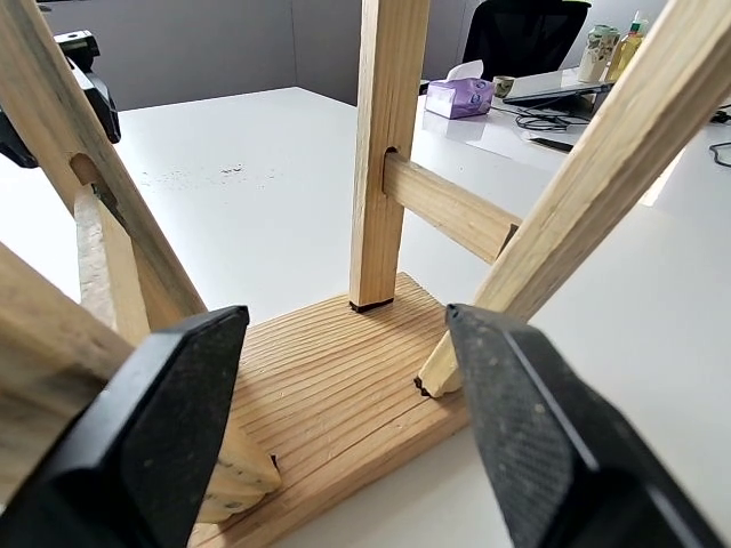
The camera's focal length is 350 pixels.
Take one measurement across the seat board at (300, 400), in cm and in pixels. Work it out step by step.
Physical span ≈ 13.2 cm
Edge pixels: (254, 326), (356, 491)
Span in pixels = √((356 − 254)² + (491 − 326)²) = 194 px
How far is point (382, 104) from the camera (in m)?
0.19
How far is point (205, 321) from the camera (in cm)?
8.3
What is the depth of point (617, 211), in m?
0.11
